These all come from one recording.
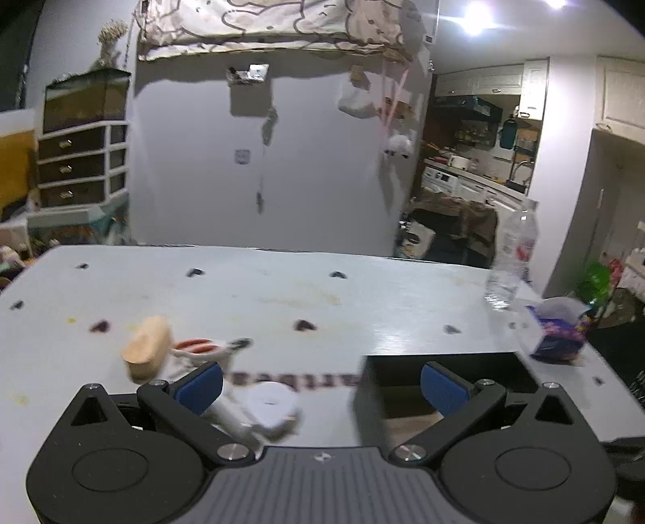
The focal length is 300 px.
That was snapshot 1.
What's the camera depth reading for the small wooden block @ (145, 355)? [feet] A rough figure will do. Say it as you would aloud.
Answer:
One foot
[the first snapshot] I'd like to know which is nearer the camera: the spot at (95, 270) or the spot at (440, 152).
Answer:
The spot at (95, 270)
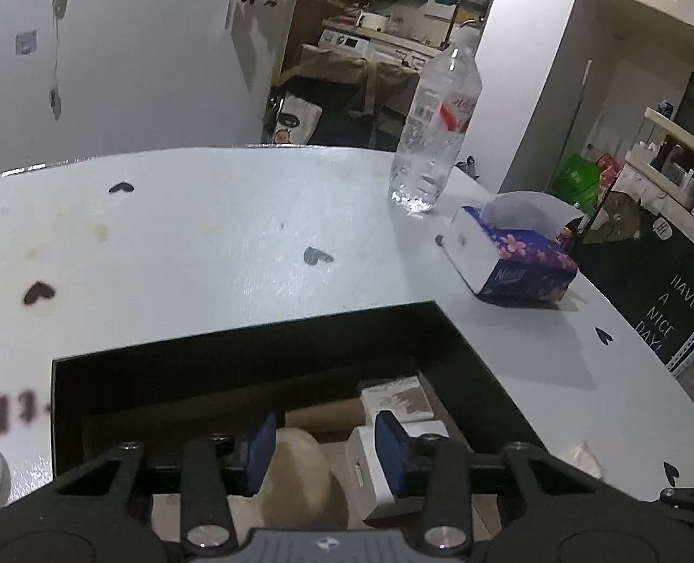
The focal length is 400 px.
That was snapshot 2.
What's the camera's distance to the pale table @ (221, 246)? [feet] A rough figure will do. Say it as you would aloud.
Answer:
One foot
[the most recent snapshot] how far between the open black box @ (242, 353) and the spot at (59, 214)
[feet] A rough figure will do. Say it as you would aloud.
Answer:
One foot
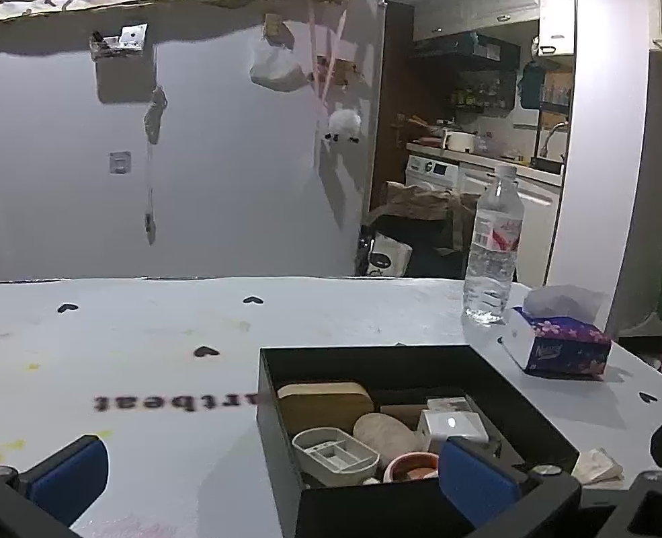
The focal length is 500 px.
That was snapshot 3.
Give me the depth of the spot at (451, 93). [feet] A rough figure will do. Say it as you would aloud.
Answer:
Twelve feet
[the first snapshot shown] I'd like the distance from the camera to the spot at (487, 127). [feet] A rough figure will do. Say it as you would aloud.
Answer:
Eight feet
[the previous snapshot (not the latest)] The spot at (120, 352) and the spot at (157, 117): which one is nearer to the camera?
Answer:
The spot at (120, 352)
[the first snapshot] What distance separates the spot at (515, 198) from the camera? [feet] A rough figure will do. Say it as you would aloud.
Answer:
Six feet
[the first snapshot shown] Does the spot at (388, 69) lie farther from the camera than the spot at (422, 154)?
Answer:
Nope
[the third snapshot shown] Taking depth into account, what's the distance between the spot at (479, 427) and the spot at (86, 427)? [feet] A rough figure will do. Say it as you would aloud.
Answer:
One foot
